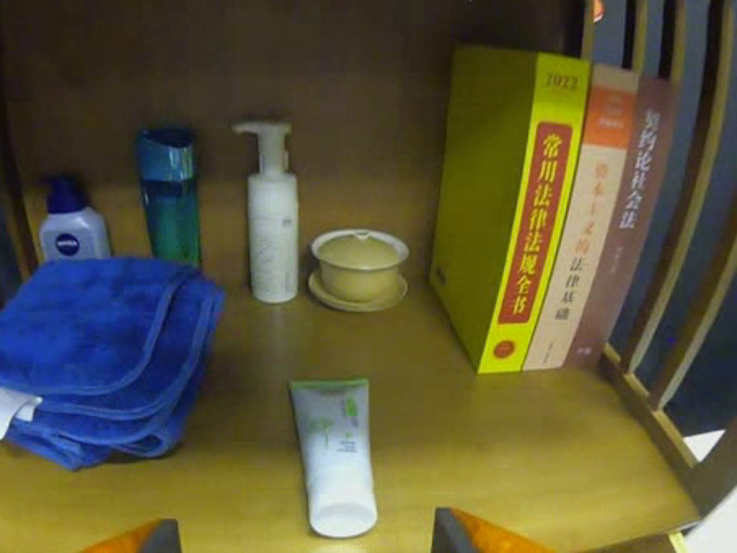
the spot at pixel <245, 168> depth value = 0.478 m
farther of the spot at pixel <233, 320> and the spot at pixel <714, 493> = the spot at pixel <233, 320>
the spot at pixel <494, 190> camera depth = 0.406 m
